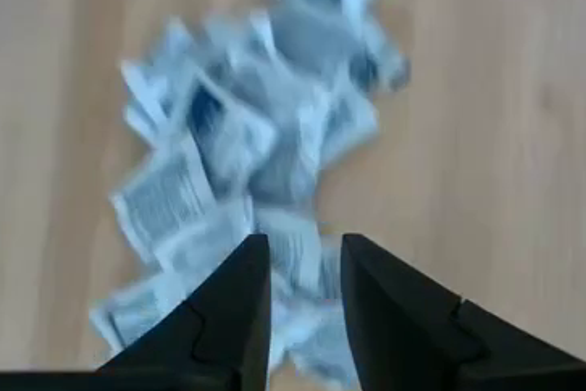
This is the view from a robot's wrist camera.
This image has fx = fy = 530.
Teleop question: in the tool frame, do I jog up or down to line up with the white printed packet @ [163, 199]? down
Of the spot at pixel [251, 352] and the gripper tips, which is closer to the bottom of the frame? the spot at pixel [251, 352]
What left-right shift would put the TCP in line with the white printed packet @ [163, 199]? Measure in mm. 55 millimeters to the left
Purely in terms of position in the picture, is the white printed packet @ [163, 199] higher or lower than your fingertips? higher
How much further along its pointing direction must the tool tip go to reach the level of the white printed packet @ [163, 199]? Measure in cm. 11.1 centimeters
